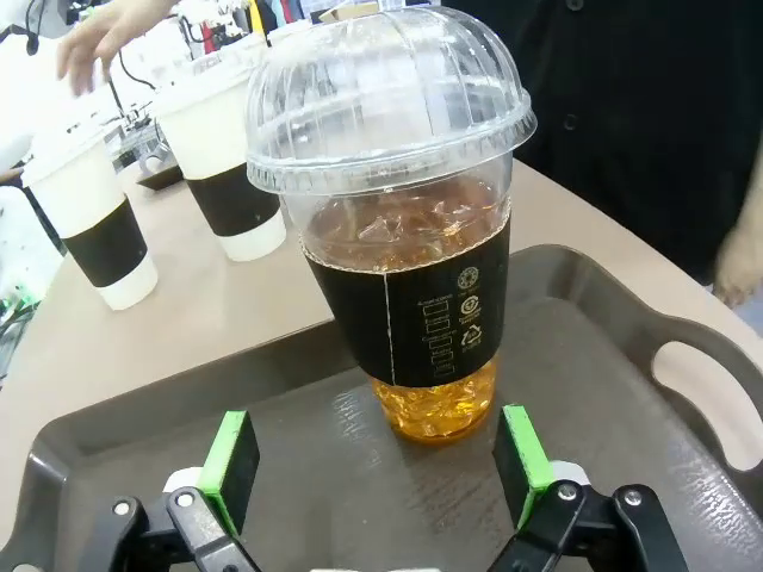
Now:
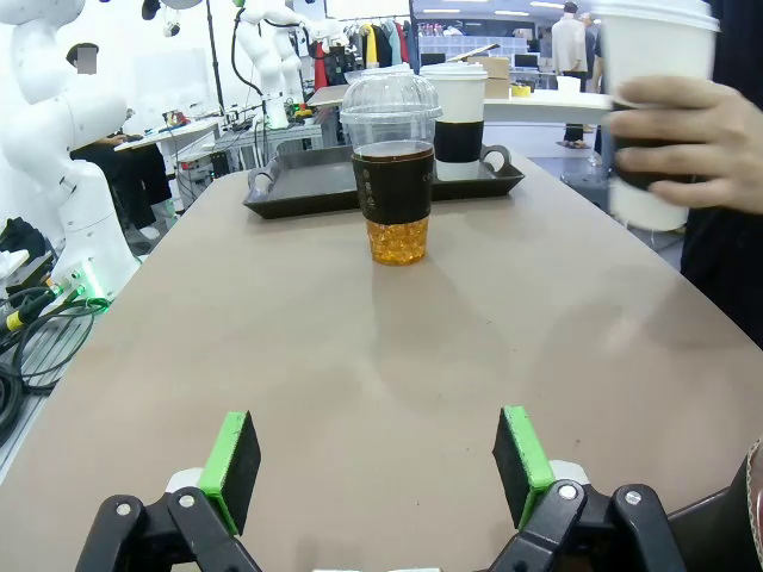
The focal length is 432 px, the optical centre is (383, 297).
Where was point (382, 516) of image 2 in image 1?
[223, 346]
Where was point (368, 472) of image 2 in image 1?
[217, 324]
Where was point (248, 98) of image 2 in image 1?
[143, 94]
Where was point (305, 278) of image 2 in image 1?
[184, 222]
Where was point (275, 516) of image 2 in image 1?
[159, 366]
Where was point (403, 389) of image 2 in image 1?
[244, 270]
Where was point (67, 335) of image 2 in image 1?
[23, 339]
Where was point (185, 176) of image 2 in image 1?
hidden
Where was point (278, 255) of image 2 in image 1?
[165, 213]
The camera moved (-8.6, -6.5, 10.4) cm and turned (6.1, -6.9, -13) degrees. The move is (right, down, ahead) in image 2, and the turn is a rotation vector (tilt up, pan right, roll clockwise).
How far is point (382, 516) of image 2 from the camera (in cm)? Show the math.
Match in image 1: (223, 346)
Lens distortion: too large to triangulate
Depth by eye ~ 19.6 cm
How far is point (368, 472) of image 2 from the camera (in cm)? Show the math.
Match in image 1: (217, 324)
Lens distortion: too large to triangulate
Depth by eye ~ 22.1 cm
